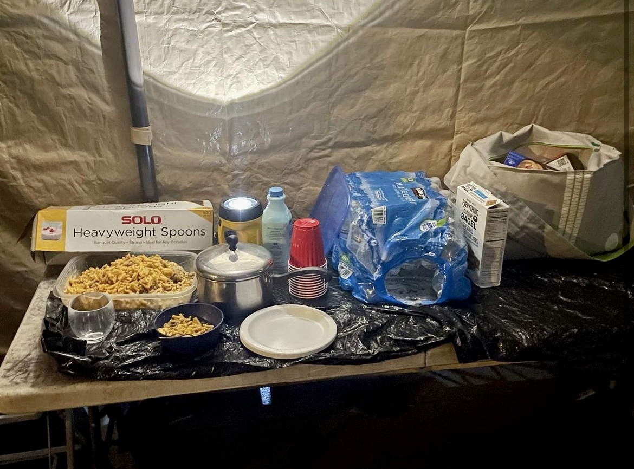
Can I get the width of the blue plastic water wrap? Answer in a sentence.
The real width of the blue plastic water wrap is roughly 0.32 meters.
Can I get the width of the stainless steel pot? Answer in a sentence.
The real width of the stainless steel pot is roughly 0.20 meters.
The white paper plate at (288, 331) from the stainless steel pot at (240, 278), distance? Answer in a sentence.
distance from the white paper plate at (288, 331) to the stainless steel pot at (240, 278) is roughly 0.17 meters
